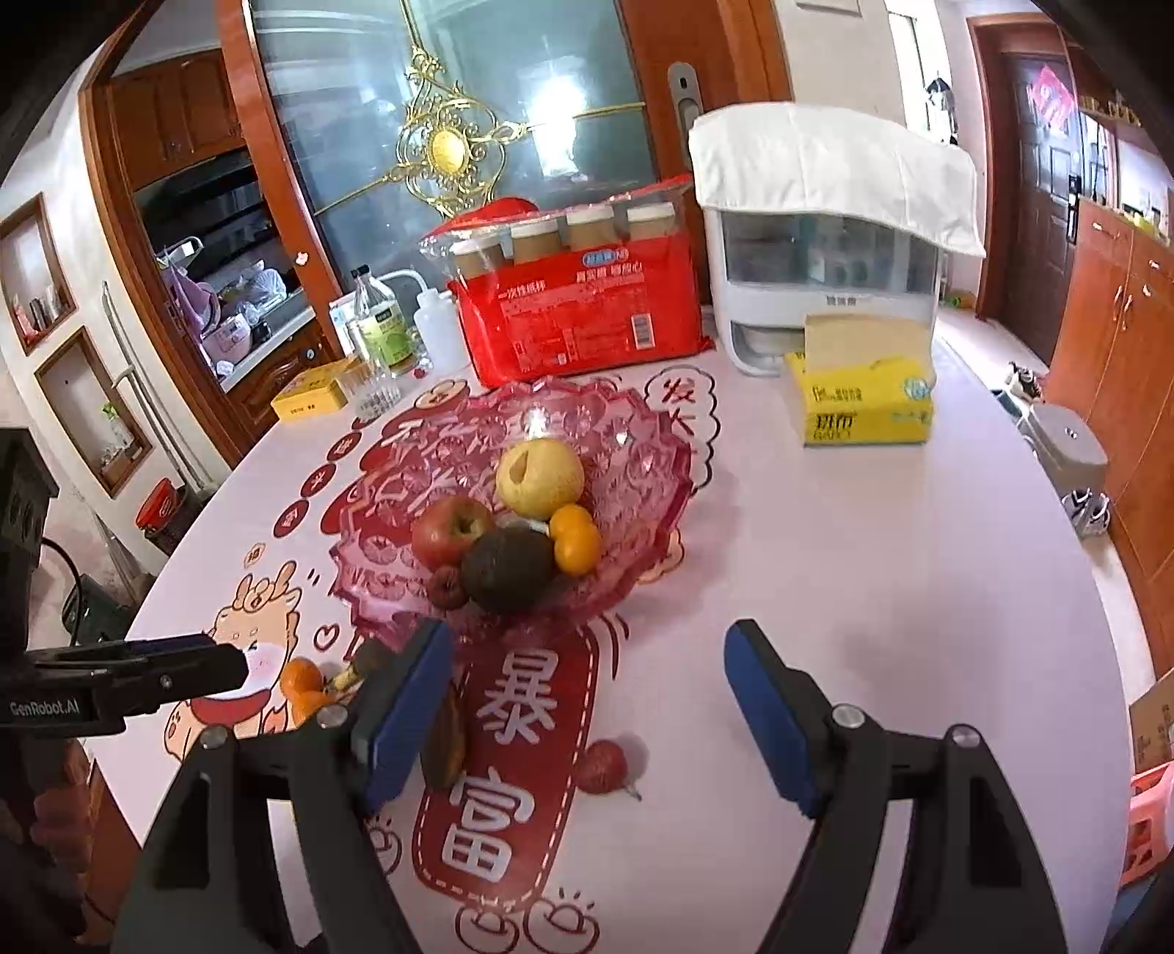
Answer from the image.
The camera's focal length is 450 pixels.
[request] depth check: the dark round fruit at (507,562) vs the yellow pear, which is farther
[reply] The yellow pear.
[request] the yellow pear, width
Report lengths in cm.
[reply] 6.9 centimeters.
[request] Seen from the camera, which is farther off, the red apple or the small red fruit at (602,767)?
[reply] The red apple.
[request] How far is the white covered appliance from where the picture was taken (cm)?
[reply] 33.3 centimeters.
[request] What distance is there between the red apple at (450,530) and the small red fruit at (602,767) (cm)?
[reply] 18.9 centimeters.
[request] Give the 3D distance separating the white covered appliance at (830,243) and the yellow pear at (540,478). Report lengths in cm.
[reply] 35.6 centimeters.
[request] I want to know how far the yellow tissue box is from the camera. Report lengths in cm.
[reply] 32.6 centimeters.
